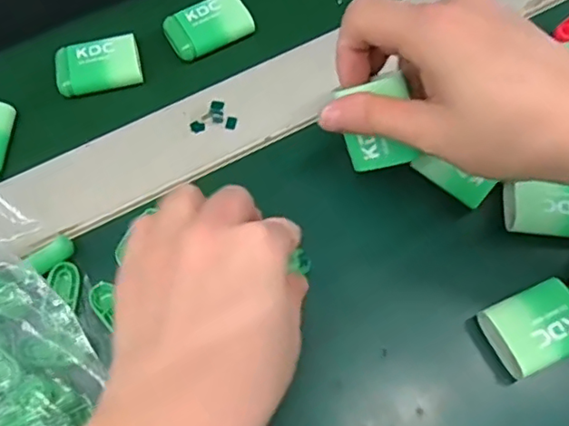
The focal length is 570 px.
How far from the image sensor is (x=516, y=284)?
0.310m

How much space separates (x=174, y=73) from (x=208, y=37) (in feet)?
0.101

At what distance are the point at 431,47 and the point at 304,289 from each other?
126 mm

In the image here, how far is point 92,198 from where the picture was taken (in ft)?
1.010

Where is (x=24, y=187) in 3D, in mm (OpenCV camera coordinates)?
(-137, -14, 296)

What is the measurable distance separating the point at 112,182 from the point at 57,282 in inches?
2.50

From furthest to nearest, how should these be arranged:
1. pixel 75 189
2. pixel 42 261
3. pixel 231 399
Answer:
pixel 75 189
pixel 42 261
pixel 231 399

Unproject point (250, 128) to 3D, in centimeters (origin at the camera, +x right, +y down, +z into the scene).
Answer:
(-2.0, -4.9, 33.3)

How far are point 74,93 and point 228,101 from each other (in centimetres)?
9.4

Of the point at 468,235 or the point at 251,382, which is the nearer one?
the point at 251,382

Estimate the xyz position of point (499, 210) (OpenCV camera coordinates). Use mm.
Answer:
(112, -1, 308)

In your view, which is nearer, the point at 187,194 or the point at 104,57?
the point at 187,194

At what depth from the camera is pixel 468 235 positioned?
0.314m

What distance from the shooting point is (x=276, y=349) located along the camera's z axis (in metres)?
0.211

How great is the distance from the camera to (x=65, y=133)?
33.8cm

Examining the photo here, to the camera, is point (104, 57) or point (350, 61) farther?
point (104, 57)

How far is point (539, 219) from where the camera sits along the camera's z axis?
0.303 m

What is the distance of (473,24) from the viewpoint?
0.726ft

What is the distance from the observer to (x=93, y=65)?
0.341 m

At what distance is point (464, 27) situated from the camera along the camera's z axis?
222mm

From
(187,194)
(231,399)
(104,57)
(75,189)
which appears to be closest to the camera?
(231,399)

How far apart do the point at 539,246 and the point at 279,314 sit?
165 mm

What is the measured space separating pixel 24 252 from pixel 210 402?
0.148 meters
